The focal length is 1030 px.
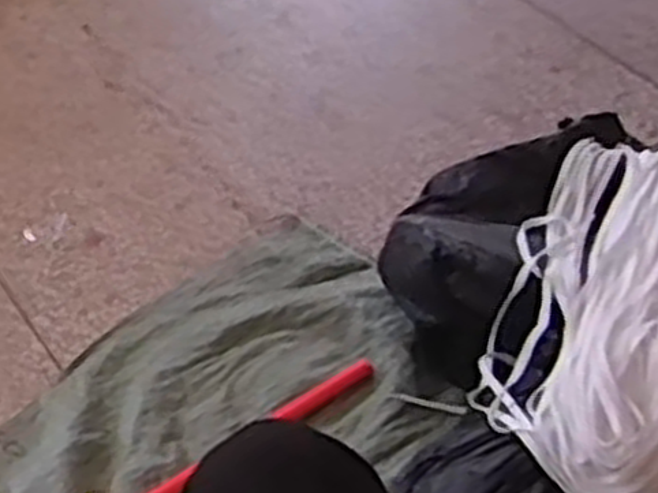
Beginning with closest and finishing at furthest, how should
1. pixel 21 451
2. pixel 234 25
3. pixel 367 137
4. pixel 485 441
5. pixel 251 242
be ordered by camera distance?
pixel 485 441 → pixel 21 451 → pixel 251 242 → pixel 367 137 → pixel 234 25

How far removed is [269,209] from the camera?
144.0 centimetres

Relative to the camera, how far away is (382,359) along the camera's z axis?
48.91 inches

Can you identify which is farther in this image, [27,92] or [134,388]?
[27,92]

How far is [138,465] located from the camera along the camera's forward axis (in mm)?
1131

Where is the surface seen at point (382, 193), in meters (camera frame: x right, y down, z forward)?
(0.074, -0.074, 1.475)

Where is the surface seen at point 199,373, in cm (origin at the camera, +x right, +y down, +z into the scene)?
(-15.4, 15.2, 122.5)

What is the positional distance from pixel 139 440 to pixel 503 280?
1.439 feet

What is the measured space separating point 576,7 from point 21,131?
2.993 feet

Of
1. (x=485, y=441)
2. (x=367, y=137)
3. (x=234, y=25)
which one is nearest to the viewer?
(x=485, y=441)

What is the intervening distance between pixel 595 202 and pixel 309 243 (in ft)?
1.217

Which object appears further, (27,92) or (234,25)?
(234,25)

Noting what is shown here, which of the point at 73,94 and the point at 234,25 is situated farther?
the point at 234,25

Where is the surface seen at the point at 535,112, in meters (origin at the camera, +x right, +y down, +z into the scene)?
(0.310, -0.200, 1.619)

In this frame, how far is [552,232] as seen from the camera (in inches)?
45.95

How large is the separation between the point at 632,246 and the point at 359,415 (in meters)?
0.353

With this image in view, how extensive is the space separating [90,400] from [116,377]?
0.048 metres

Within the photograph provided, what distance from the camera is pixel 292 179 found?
4.888ft

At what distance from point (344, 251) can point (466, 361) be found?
0.279 metres

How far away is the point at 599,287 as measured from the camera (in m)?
1.087

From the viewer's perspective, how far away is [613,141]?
4.217ft

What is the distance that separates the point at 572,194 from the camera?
1204mm

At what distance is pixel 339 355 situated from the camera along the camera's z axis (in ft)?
4.096
